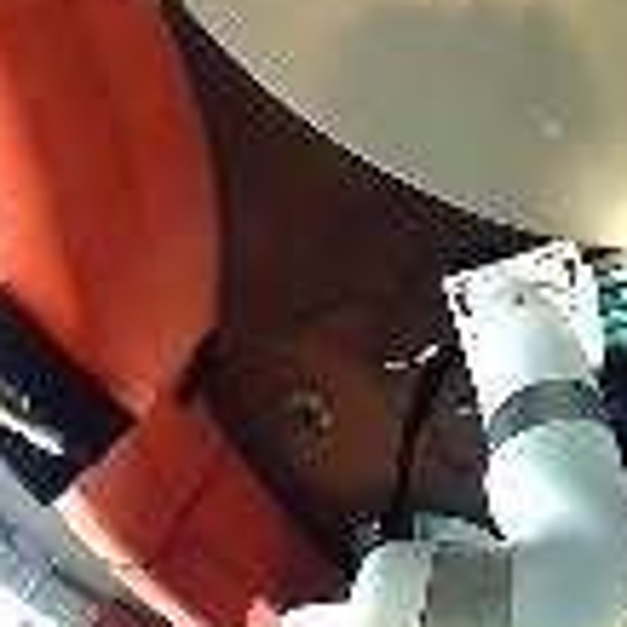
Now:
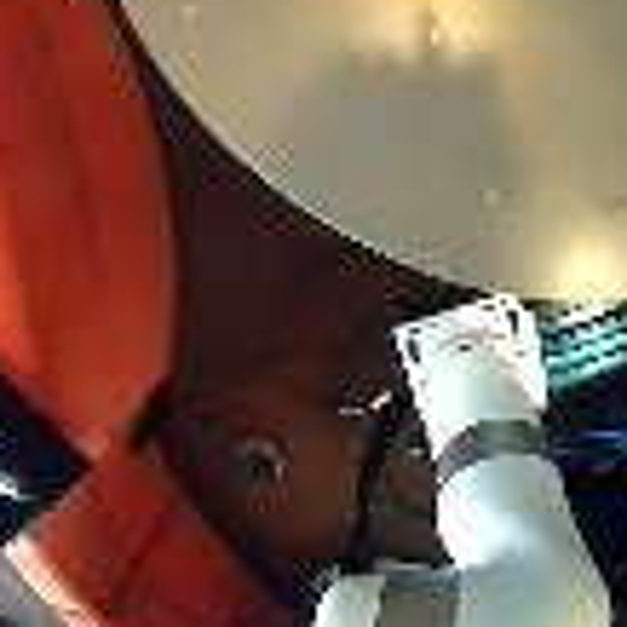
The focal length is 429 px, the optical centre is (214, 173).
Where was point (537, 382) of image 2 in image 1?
[594, 340]
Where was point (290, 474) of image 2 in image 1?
[336, 427]
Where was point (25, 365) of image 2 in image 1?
[68, 321]
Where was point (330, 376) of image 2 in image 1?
[376, 330]
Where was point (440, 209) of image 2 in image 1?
[494, 146]
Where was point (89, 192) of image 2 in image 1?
[125, 147]
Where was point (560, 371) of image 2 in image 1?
[620, 327]
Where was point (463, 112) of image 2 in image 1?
[517, 35]
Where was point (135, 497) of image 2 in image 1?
[181, 450]
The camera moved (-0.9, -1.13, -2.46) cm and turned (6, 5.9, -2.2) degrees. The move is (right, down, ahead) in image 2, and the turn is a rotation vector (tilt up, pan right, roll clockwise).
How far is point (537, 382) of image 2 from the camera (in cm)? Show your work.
In image 1: (594, 340)
Lens distortion: too large to triangulate
Depth ≈ 33.3 cm
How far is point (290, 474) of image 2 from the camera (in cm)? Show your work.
In image 1: (336, 427)
Lens distortion: too large to triangulate
Depth ≈ 117.5 cm
